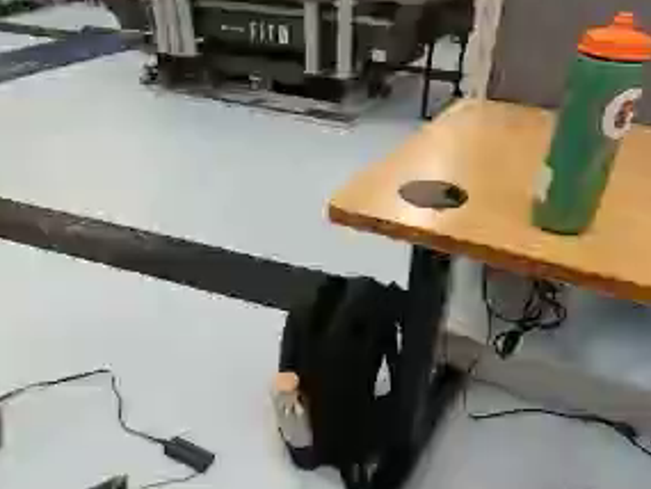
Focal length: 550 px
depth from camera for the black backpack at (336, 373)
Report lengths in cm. 104.1
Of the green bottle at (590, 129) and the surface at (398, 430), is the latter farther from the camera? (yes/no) Yes.
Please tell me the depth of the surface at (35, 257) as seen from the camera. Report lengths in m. 1.966
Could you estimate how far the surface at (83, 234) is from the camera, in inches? 83.0
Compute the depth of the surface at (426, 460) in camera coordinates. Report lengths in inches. 46.1
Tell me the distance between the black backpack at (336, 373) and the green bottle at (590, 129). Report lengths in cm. 63.1
